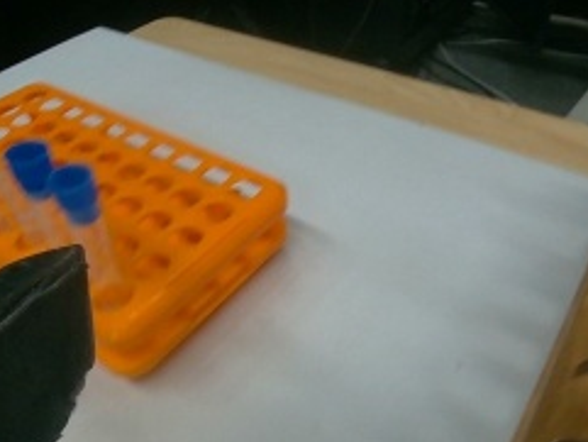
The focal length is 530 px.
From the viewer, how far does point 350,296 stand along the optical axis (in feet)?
0.943

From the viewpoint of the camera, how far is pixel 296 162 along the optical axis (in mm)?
382

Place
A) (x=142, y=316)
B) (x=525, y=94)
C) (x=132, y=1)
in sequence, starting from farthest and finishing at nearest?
1. (x=525, y=94)
2. (x=132, y=1)
3. (x=142, y=316)

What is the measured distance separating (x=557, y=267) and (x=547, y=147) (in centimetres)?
14.9

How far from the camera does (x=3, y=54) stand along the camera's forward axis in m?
1.108

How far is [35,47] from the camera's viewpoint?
3.852 feet

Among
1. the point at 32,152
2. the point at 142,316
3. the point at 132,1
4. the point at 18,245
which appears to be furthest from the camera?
the point at 132,1

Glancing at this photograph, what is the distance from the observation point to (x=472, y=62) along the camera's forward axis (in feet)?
5.871

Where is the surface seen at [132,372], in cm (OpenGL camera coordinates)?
(-7.4, -6.9, -24.1)

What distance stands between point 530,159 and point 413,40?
1485 millimetres

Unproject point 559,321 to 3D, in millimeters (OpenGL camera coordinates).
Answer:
(135, -51, -266)

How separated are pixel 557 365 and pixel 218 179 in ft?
0.749

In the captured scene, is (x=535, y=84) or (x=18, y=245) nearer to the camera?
(x=18, y=245)

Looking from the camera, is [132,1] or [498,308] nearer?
[498,308]

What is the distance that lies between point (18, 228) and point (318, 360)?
0.532 feet

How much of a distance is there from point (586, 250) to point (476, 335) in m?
0.093

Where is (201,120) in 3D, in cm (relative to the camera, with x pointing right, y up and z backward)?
(-7.6, 8.1, -43.5)

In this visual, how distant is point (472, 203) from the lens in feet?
1.104

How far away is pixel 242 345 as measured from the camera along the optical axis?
0.881 feet

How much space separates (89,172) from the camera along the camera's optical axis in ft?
0.627

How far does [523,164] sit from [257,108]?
0.210 meters

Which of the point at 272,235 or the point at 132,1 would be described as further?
the point at 132,1

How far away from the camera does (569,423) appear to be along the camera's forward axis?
0.140 m
